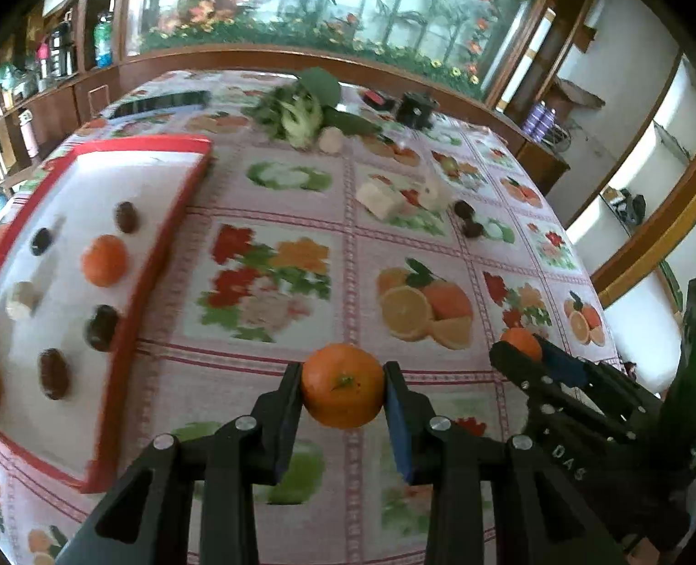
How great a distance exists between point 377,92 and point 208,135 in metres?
0.332

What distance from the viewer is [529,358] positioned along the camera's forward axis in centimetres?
13.5

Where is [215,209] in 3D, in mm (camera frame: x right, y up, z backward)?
(-110, 62, -211)

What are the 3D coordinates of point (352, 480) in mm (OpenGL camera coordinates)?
(3, -109, -127)

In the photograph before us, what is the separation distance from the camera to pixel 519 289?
262mm

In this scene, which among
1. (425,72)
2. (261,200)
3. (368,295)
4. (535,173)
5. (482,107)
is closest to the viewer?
(368,295)

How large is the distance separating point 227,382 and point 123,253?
4.43 inches

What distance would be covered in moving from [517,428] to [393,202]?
21.6cm

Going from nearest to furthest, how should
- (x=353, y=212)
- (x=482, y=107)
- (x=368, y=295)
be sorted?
1. (x=368, y=295)
2. (x=353, y=212)
3. (x=482, y=107)

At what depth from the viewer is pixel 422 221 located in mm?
275

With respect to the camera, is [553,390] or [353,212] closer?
[553,390]

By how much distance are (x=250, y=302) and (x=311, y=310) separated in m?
0.041

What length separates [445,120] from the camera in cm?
52.0

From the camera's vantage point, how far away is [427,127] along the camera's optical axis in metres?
0.444

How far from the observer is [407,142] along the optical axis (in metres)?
0.391

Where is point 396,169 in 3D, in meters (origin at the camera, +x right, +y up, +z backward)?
(0.060, 0.141, -0.324)

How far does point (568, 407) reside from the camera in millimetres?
93

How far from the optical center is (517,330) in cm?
15.6

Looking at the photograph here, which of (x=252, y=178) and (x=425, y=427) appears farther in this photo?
(x=252, y=178)

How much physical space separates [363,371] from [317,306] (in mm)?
92

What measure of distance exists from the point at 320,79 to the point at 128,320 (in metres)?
0.395

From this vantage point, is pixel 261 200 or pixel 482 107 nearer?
pixel 261 200

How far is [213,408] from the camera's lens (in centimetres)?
13.1
